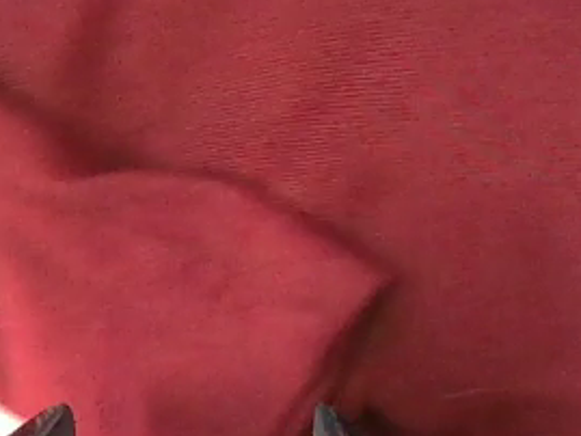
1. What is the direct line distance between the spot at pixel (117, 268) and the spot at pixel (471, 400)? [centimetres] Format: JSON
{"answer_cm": 6.8}
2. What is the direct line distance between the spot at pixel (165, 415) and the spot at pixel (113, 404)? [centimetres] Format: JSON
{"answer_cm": 1.1}
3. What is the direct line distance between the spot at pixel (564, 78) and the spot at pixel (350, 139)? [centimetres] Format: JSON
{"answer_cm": 3.3}
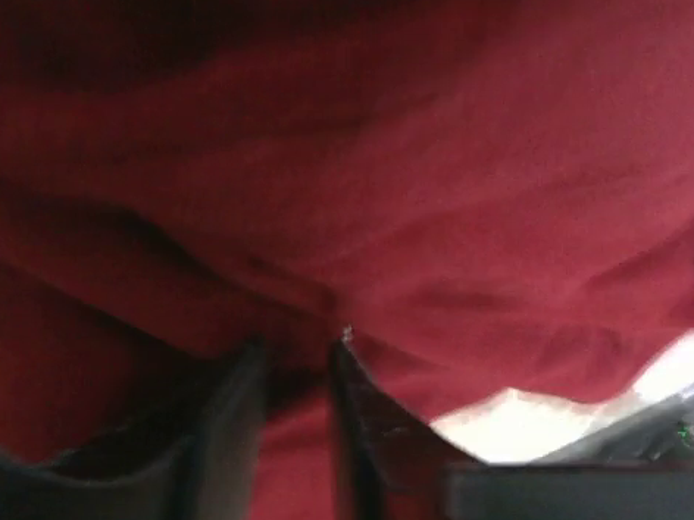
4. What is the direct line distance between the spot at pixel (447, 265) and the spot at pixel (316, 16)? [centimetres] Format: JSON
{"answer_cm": 7.8}
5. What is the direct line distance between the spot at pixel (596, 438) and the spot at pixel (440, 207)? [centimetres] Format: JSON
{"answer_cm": 31.4}
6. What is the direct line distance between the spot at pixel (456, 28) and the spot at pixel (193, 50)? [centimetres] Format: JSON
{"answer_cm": 5.7}
